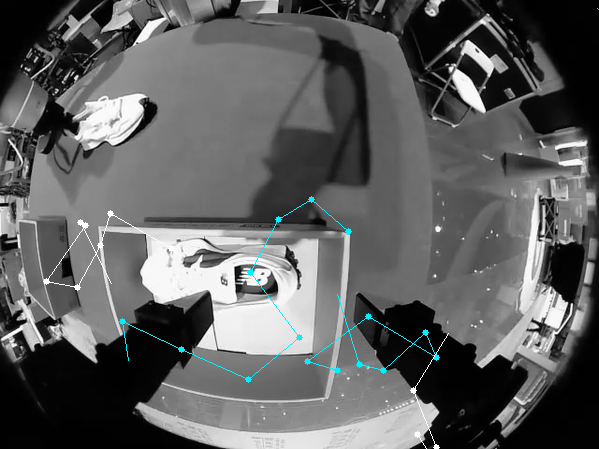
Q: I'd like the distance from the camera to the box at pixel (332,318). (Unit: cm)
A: 25.8 centimeters
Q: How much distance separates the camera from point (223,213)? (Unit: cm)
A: 35.0 centimeters
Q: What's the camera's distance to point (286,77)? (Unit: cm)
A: 34.4 centimeters
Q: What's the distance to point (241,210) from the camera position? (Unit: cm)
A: 35.2 centimeters
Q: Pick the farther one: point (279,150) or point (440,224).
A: point (440,224)
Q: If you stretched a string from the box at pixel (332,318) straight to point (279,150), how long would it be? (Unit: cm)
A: 30.1 centimeters
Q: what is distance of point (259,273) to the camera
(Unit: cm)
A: 30.9 centimeters
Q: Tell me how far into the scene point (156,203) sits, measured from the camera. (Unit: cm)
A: 33.7 centimeters
